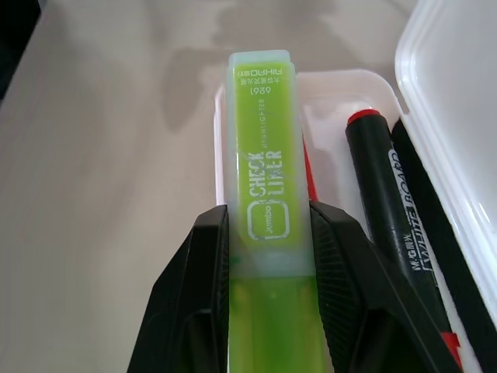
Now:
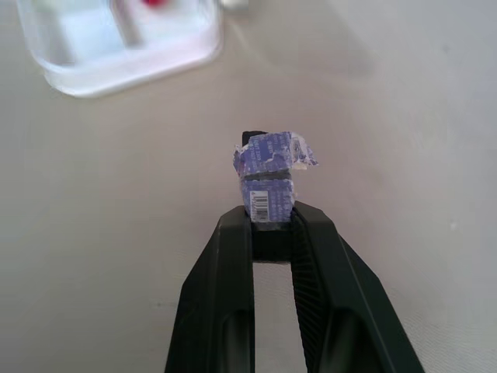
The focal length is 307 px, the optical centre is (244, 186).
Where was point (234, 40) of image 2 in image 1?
out of view
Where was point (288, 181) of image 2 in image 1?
moved
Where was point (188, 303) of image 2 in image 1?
on the gripper
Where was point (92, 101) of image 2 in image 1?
out of view
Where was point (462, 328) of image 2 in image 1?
out of view
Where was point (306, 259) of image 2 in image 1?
on the gripper
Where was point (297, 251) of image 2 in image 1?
on the gripper
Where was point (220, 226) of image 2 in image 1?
on the gripper
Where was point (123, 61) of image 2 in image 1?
out of view
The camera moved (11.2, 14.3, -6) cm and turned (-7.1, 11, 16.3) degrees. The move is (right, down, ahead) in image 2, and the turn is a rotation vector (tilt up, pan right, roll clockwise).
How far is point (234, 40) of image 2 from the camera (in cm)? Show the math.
Same point in image 1: out of view, so can't triangulate
Depth: about 16.9 cm
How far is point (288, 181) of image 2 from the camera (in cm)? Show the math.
Same point in image 1: it moved, so can't triangulate
Depth: about 8.7 cm
